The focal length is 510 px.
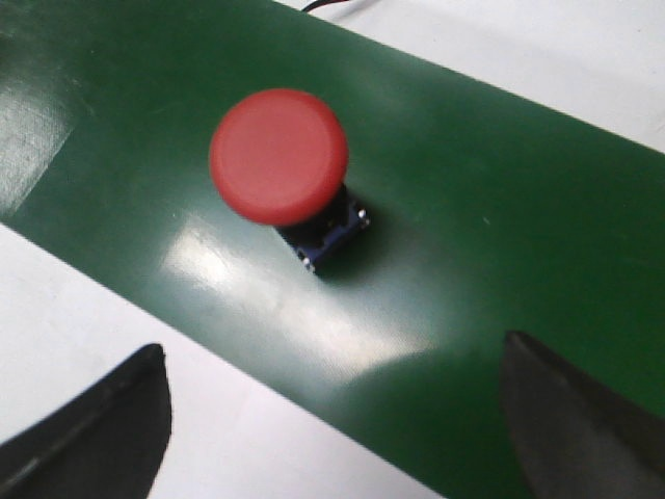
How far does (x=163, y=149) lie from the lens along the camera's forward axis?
0.23 metres

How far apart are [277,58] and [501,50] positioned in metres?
0.14

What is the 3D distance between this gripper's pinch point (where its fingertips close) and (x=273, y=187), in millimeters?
49

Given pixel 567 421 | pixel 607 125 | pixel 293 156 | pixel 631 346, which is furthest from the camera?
pixel 607 125

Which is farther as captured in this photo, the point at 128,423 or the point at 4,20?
the point at 4,20

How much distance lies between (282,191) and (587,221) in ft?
0.42

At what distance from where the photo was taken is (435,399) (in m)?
0.19

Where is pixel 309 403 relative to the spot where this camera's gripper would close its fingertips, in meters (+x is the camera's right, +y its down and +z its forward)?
(-0.011, 0.031, 0.076)

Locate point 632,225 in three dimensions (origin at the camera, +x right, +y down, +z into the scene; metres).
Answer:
(0.111, -0.005, 0.192)

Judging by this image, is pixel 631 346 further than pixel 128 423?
Yes

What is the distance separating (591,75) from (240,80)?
188mm

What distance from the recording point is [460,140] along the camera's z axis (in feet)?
0.69

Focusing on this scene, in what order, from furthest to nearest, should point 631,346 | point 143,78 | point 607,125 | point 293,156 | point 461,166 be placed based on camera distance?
point 607,125 > point 143,78 > point 461,166 > point 631,346 > point 293,156

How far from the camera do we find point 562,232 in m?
0.20

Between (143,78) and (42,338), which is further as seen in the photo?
(42,338)

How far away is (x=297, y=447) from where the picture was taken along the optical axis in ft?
0.84

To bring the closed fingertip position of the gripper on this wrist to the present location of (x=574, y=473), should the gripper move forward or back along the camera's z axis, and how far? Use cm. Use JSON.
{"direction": "back", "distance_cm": 3.0}

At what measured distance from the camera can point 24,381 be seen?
0.28 m

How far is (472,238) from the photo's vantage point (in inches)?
7.84

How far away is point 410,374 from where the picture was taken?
19.1 cm

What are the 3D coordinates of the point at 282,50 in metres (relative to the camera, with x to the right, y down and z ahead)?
(-0.024, -0.085, 0.231)

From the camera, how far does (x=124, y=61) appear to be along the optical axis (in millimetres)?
242

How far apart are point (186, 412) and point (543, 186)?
207 millimetres

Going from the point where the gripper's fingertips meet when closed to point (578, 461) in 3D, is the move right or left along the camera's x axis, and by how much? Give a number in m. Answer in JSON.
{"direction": "right", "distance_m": 0.040}

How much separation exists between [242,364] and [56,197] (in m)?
0.12

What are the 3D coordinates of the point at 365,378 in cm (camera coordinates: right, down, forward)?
(1.1, 5.3, 19.2)

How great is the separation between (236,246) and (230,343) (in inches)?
1.55
